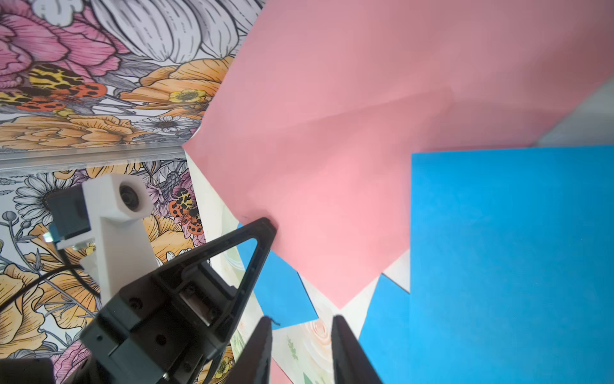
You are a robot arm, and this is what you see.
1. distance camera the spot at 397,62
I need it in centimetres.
13.4
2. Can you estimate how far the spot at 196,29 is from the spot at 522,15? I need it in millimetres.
252
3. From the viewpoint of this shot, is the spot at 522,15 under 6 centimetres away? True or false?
false
